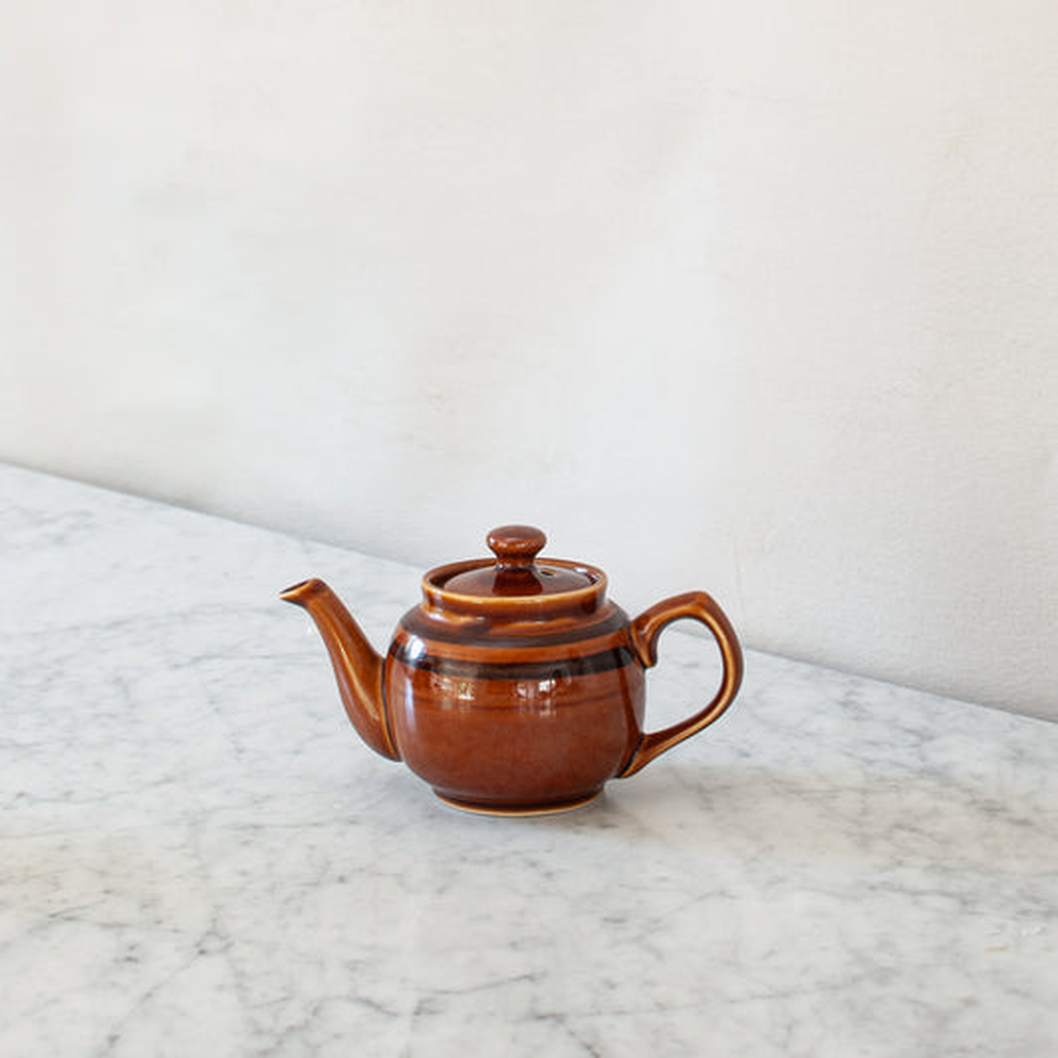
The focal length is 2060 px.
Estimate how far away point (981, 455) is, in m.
1.016
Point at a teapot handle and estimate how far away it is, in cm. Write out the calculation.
Pixel: (650, 660)
Edge pixels: (634, 773), (699, 592)
Span in pixels = √((699 - 634)² + (773 - 592)²) = 192 px
Real span ≈ 7.9 cm
Depth = focal length · real span / span in pixels = 2060 · 7.9 / 192 = 84.8 cm
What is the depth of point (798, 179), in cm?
104.8
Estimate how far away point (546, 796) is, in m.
0.836
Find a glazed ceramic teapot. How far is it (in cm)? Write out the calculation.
Pixel: (513, 677)
Edge pixels: (334, 669), (735, 689)
Span in pixels = √((735 - 334)² + (689 - 669)²) = 401 px
Real span ≈ 16.1 cm
Depth = focal length · real span / span in pixels = 2060 · 16.1 / 401 = 82.7 cm
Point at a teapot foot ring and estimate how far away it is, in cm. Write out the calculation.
Pixel: (519, 806)
Edge pixels: (441, 802), (600, 796)
Span in pixels = √((600 - 441)² + (802 - 796)²) = 159 px
Real span ≈ 6.5 cm
Depth = focal length · real span / span in pixels = 2060 · 6.5 / 159 = 84.2 cm
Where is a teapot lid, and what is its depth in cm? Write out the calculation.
Pixel: (515, 582)
Edge pixels: (423, 582), (604, 580)
Span in pixels = √((604 - 423)² + (582 - 580)²) = 181 px
Real span ≈ 7.3 cm
Depth = focal length · real span / span in pixels = 2060 · 7.3 / 181 = 83.1 cm
